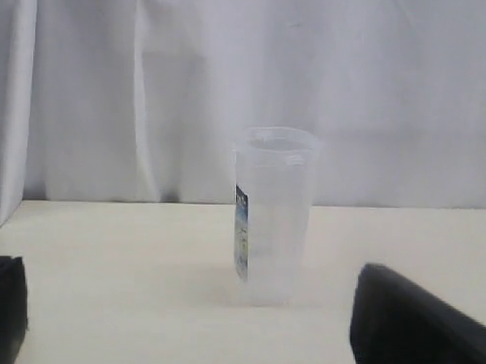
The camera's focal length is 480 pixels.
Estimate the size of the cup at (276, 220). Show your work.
Physical span: about 17.9 cm
Opposite edges: (276, 305), (278, 127)
Span in the image = sqrt((278 - 276)^2 + (305 - 127)^2) = 178 px
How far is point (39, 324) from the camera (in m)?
0.453
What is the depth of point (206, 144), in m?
0.669
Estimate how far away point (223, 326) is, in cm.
45.5
